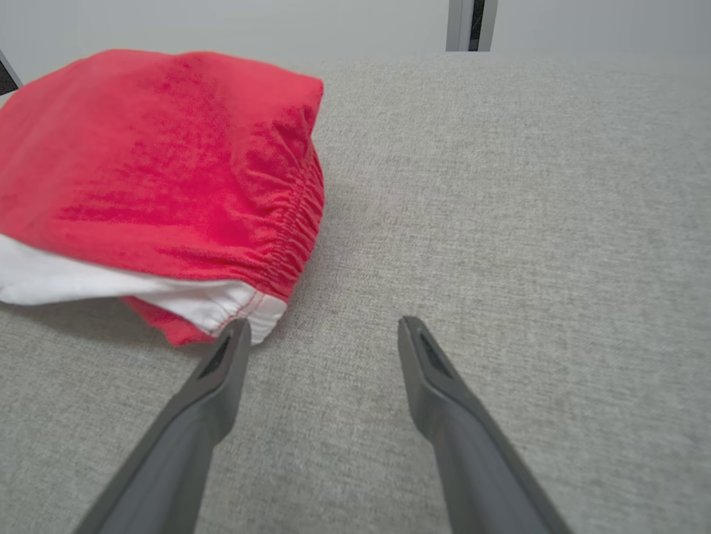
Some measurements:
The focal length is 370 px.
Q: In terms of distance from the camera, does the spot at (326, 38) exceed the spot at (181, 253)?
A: Yes.
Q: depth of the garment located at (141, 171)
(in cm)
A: 10.8 cm.
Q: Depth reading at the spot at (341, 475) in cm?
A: 9.7 cm.
